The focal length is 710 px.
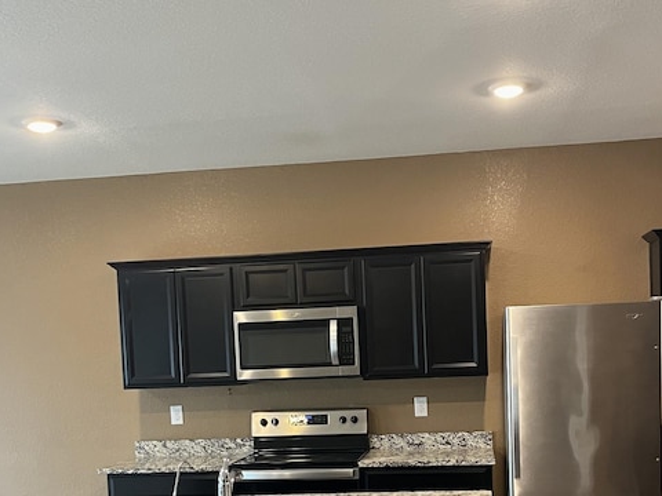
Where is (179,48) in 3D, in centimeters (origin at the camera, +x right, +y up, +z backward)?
(-54, 71, -254)

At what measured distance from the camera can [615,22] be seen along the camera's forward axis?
7.85 ft

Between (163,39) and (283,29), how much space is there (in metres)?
0.42

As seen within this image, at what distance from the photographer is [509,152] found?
4389 mm

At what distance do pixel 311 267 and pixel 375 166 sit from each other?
815 millimetres

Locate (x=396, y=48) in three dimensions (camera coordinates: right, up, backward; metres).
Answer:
(0.24, 0.73, -2.58)

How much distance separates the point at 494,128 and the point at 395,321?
124 centimetres

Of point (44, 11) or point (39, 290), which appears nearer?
point (44, 11)

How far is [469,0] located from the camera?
7.20ft

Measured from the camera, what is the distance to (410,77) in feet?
9.56

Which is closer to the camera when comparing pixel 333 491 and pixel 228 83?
pixel 228 83

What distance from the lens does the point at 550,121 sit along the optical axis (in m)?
3.75

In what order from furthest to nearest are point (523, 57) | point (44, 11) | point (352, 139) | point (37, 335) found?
1. point (37, 335)
2. point (352, 139)
3. point (523, 57)
4. point (44, 11)

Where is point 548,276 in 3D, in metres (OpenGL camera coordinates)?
(1.34, -0.17, -4.34)

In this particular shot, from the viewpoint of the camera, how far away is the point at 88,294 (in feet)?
15.5

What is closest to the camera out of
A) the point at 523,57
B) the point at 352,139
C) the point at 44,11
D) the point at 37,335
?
the point at 44,11

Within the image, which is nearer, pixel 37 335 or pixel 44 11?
pixel 44 11

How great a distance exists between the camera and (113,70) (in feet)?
8.97

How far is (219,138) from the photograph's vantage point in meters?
3.85

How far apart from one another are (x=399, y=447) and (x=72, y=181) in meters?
2.76

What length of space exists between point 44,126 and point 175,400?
201 centimetres

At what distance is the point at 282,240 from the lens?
4595 millimetres

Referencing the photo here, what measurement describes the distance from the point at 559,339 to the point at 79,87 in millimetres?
2669
